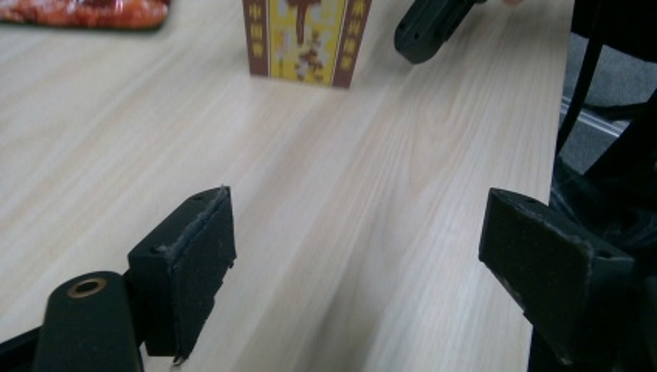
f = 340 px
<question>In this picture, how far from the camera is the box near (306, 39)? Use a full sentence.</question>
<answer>The range from the camera to the box near (306, 39) is 6.7 inches.</answer>
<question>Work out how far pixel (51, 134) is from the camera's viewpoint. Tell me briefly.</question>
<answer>The distance between the lens and pixel (51, 134) is 6.2 inches.</answer>
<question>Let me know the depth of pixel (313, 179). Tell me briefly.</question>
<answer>In camera coordinates, pixel (313, 179) has a depth of 6.6 inches.</answer>
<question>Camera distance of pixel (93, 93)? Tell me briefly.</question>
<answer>By my estimate, pixel (93, 93) is 6.8 inches from the camera.</answer>
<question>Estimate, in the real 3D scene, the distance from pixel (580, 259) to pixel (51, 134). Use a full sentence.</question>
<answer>The real-world distance between pixel (580, 259) and pixel (51, 134) is approximately 8.1 inches.</answer>
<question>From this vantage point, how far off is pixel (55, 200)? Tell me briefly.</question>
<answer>Pixel (55, 200) appears at a camera distance of 5.7 inches.</answer>
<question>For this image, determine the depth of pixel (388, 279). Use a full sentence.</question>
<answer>The distance from the camera to pixel (388, 279) comes out to 5.8 inches.</answer>
